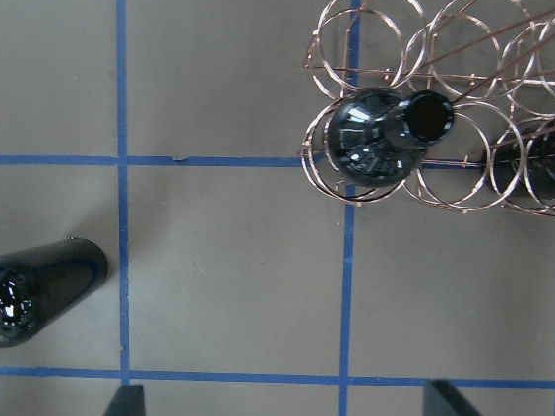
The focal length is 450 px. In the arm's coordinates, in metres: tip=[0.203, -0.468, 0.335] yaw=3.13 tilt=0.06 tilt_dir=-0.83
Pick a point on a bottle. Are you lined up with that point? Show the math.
Bottle: at (12, 294)
Spot straight below the gripper: (272, 262)
Error right in the picture ≈ -0.194 m
Error up in the picture ≈ 0.001 m
Picture right, in the arm's axes = (cos(yaw), sin(yaw)) = (cos(3.13), sin(3.13)) = (-1.000, 0.012)
Picture up, in the arm's axes = (-sin(yaw), cos(yaw)) = (-0.012, -1.000)
Move = error right · picture right + error up · picture up = -0.194 · (-1.000, 0.012) + 0.001 · (-0.012, -1.000) = (0.194, -0.003) m
Goal = tip + move = (0.203, -0.468) + (0.194, -0.003) = (0.397, -0.471) m
Length of the move = √(0.194² + (-0.003)²) = 0.194 m
Lined up (within 0.02 m)? 0.194 ≥ 0.02, so no
